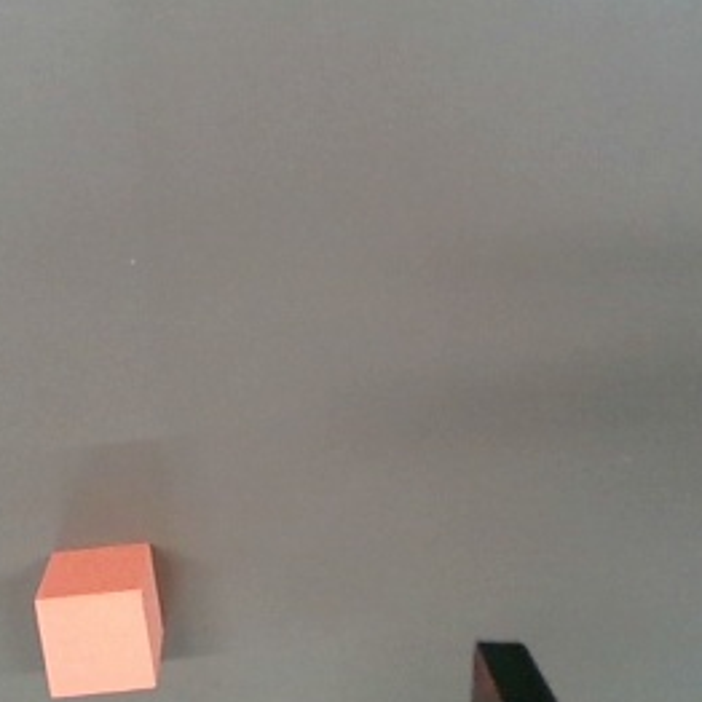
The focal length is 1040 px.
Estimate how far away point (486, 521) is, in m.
0.632
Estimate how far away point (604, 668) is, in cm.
65.8
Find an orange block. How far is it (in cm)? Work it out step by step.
Position in the image: (97, 601)
Endpoints: (90, 550), (108, 691)
Apparent size = sqrt((108 - 90)^2 + (691 - 550)^2) = 142 px
Physical size ≈ 8.1 cm
Distance = focal length * physical size / apparent size = 1040 * 8.1 / 142 = 59.3 cm
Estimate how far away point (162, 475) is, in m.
0.622
